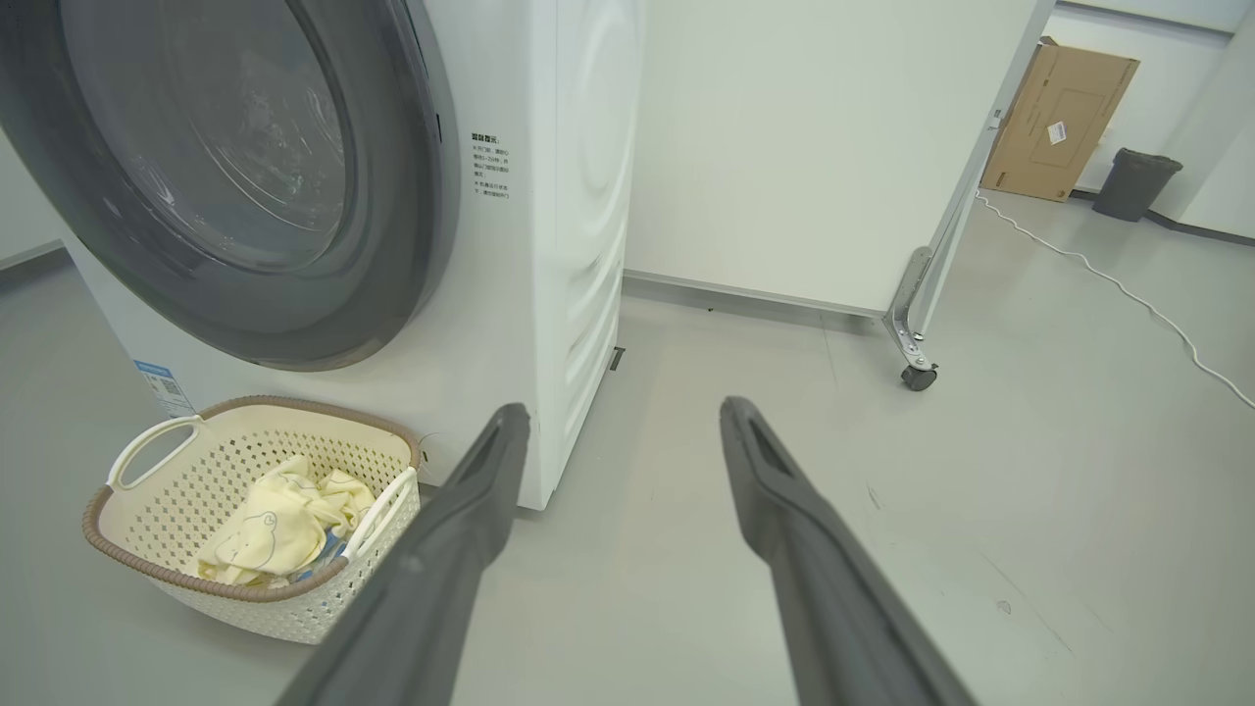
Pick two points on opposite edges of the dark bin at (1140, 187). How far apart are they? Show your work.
Physical size: about 24.8 cm
Edges: (1109, 173), (1157, 196)
Apparent size = sqrt((1157 - 1109)^2 + (196 - 173)^2) = 53 px
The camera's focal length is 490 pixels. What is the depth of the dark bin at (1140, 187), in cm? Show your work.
Depth = focal length * physical size / apparent size = 490 * 24.8 / 53 = 229.3 cm
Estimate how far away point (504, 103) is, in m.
0.350
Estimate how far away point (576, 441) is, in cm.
76.8
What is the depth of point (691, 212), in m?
1.012
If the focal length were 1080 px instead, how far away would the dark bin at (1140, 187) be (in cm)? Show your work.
Depth = focal length * physical size / apparent size = 1080 * 24.8 / 53 = 505.4 cm
